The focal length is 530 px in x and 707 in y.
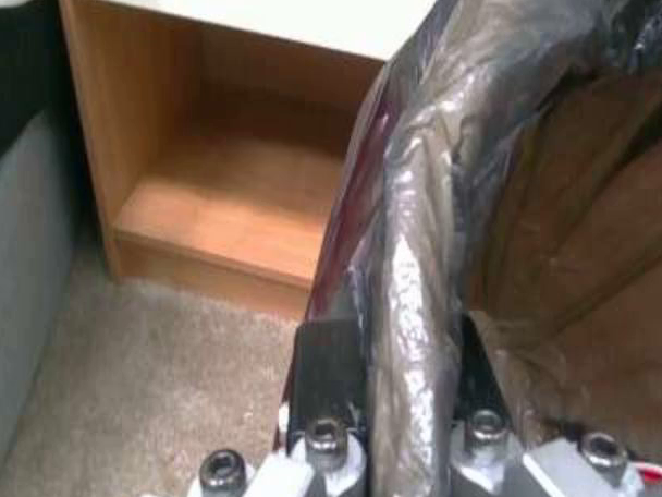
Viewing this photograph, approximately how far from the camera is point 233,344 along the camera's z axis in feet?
2.083

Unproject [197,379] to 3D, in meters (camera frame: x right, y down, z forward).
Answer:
(-0.152, 0.112, 0.603)

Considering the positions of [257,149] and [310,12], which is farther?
[257,149]

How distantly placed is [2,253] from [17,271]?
29 mm

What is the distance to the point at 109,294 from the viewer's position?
0.665m

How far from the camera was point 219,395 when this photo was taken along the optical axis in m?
0.590

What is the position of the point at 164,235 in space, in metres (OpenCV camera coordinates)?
(-0.196, -0.011, 0.630)

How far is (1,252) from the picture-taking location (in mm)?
486

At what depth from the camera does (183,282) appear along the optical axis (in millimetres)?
672

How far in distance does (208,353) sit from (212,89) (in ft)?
1.102

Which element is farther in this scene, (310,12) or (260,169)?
(260,169)

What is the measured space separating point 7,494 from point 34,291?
0.151 metres

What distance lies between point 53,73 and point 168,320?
0.239 m

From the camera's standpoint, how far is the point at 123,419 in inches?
22.25

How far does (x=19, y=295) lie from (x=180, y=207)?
0.655ft

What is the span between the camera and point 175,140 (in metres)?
0.734

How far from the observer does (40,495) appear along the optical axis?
50.4 cm

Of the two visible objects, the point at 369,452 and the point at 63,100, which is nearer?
the point at 369,452

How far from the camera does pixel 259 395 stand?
23.32 inches

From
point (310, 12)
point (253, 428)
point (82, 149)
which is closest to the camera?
point (310, 12)

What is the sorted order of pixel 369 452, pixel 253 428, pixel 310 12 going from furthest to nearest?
1. pixel 253 428
2. pixel 310 12
3. pixel 369 452

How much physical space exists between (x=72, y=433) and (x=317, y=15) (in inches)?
15.88

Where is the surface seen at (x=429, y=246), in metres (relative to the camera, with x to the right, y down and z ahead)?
(0.020, 0.000, 0.108)
